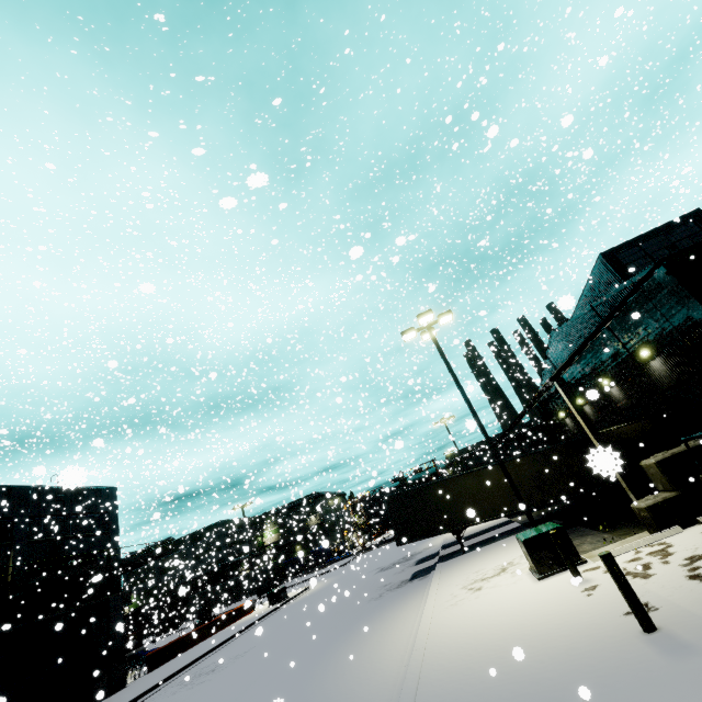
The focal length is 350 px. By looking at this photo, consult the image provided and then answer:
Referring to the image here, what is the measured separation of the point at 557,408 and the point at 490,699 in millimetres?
30129

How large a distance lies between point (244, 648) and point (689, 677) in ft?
71.9

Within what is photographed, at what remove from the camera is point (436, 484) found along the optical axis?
68.2 feet

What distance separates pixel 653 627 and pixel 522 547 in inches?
229

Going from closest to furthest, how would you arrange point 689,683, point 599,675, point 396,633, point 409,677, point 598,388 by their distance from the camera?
point 689,683 → point 599,675 → point 409,677 → point 396,633 → point 598,388

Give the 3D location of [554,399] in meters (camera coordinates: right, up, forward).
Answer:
(17.94, -4.30, 30.95)

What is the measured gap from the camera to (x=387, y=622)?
13320 mm

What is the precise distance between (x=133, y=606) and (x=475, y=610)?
91.9m

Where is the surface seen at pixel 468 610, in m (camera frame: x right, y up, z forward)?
(3.41, -7.51, 10.16)

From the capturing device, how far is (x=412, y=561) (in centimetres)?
2664

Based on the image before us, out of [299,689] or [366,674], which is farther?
[299,689]

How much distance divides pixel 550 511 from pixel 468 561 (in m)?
14.1

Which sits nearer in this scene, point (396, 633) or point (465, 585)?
point (396, 633)

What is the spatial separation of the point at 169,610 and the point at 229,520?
17.7 meters

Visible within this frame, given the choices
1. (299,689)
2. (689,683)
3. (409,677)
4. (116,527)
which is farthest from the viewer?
(116,527)

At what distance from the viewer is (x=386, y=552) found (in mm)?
42938

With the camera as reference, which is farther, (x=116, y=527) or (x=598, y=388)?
(x=116, y=527)

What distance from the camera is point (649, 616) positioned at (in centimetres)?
578

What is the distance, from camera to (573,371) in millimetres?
25234

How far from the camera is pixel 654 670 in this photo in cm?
482

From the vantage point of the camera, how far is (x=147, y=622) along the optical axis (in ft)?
217

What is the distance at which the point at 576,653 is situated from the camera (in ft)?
19.5

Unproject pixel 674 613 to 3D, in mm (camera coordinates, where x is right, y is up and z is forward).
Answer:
(5482, -4458, 5957)
